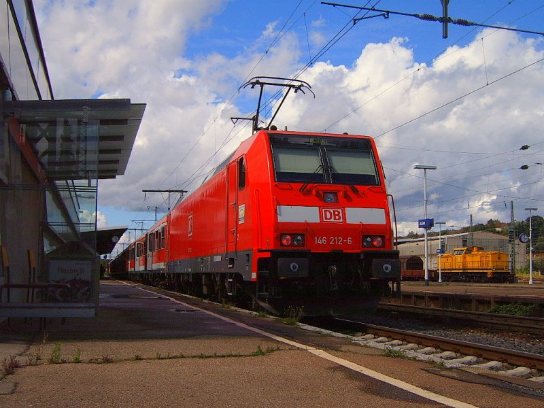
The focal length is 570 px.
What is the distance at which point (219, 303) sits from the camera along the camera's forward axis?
611 inches

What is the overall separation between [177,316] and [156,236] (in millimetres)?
16709

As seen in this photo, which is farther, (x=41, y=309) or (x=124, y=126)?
(x=124, y=126)

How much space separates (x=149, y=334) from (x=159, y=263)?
17293mm

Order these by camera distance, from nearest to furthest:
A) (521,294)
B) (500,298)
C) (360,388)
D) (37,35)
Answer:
(360,388) < (37,35) < (500,298) < (521,294)

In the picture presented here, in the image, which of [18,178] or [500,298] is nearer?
[18,178]

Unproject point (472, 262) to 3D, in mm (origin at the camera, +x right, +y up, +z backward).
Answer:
(16466, -4820, -47094)

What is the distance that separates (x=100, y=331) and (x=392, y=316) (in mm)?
8239

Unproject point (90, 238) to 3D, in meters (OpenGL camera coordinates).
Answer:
(-3.09, -0.59, -9.81)

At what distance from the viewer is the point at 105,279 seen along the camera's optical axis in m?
59.8

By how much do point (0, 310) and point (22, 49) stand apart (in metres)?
4.99

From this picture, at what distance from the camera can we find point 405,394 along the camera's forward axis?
16.9 ft

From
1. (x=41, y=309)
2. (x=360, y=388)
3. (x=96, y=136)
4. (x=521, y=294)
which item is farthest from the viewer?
(x=521, y=294)

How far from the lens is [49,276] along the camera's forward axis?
10211mm

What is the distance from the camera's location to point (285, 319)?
33.7 feet

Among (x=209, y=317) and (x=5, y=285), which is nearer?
(x=5, y=285)

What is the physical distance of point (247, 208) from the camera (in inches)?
424

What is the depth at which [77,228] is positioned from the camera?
10.1 m

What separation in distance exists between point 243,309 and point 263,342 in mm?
5642

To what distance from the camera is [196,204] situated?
1664cm

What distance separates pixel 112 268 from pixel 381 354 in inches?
2532

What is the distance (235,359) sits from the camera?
260 inches

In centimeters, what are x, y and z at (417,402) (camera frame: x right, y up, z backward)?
(125, -169, -491)
